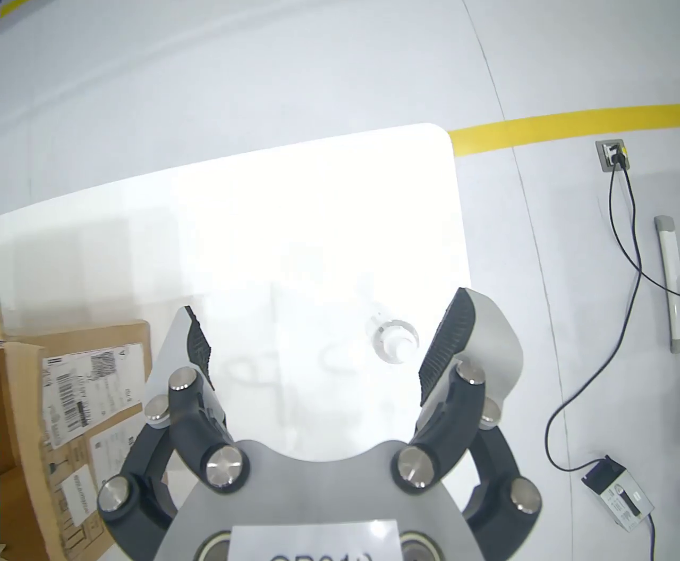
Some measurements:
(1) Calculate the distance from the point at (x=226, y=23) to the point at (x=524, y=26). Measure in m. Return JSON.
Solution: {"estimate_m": 1.202}
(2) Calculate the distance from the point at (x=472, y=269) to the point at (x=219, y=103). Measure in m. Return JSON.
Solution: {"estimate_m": 1.132}
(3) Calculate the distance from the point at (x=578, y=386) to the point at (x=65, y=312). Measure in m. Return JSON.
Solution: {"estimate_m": 1.295}
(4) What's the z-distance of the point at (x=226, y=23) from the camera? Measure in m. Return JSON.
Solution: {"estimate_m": 0.994}
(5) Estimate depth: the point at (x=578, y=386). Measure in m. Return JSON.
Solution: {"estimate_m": 0.784}
